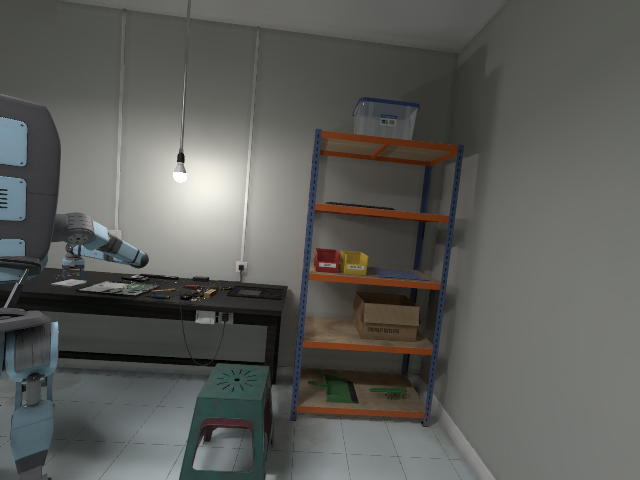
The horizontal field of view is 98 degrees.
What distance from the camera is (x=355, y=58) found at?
205.9cm

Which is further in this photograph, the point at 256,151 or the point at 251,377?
the point at 256,151

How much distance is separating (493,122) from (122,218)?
2.542m

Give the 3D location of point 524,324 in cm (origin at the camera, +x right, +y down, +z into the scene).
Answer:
(93.3, 38.5, 128.1)

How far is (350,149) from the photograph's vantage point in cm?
198.6

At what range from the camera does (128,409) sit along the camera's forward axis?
1.740 metres

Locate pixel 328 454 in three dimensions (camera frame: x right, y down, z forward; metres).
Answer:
(0.047, 1.177, 1.542)

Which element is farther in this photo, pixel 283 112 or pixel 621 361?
pixel 283 112

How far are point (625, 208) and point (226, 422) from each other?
5.513 ft

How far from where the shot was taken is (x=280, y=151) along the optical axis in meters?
2.082

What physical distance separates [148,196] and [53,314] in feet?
3.716

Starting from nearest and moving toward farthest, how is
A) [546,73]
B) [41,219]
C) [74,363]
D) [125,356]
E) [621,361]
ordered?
[621,361] < [41,219] < [546,73] < [125,356] < [74,363]

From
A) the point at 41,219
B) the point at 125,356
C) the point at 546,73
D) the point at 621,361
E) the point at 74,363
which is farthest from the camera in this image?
the point at 74,363

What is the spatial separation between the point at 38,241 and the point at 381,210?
1579 millimetres

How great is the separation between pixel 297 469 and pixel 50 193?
1.661m

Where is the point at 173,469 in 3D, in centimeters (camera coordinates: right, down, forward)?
(-71.5, 112.1, 137.2)

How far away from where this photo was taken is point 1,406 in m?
1.671

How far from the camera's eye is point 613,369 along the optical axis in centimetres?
91.2

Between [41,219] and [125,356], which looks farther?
[125,356]

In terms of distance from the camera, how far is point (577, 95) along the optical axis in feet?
3.671

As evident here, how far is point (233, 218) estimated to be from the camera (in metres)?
2.102

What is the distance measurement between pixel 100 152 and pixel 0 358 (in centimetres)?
159.2

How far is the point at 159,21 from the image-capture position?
1.966 meters
